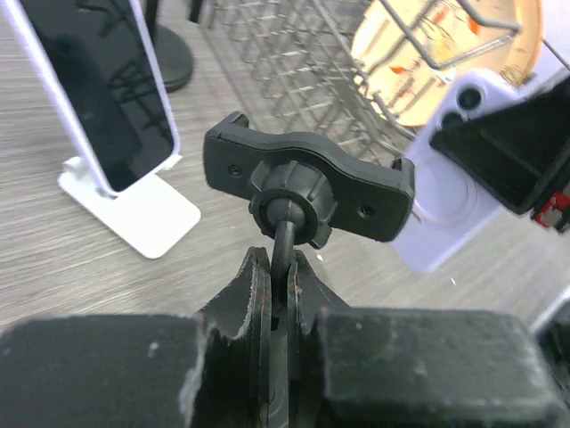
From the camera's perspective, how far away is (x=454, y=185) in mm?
238

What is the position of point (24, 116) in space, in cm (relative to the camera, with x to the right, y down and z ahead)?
(-23.7, -9.0, 31.4)

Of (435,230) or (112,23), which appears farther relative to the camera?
(435,230)

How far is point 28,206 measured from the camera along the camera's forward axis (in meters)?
0.278

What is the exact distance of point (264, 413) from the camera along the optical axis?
0.083m

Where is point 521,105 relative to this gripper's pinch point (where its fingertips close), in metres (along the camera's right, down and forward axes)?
(0.128, -0.077, 0.034)

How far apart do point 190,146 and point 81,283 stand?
173 mm

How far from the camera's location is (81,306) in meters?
0.258

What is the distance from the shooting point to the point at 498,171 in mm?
202

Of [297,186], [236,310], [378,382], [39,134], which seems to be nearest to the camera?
[378,382]

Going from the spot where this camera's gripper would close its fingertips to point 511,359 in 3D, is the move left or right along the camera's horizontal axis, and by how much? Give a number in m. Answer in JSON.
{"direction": "right", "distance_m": 0.024}

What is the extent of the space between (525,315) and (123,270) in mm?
483

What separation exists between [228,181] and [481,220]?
0.182 metres

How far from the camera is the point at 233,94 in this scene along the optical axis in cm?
43.9

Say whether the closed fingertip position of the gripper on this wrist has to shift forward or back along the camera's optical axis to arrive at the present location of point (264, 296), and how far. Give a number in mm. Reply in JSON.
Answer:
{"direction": "back", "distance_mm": 55}

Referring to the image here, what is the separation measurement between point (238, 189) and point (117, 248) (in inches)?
8.09

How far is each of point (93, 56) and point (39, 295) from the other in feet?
0.562

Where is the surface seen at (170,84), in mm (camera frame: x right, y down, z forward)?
(-129, -148, 390)

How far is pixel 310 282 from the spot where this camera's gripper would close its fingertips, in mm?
47

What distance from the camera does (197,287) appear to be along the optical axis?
300 millimetres

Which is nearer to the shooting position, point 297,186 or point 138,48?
point 297,186

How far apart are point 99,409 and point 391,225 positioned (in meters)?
0.106

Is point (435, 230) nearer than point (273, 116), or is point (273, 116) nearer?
point (435, 230)

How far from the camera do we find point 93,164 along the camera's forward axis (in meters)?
0.227

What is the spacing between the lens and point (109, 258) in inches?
11.12

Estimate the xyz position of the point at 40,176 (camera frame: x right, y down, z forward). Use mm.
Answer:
(-208, -34, 293)

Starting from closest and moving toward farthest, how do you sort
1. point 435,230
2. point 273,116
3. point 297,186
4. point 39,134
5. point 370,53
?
point 297,186 → point 435,230 → point 39,134 → point 273,116 → point 370,53
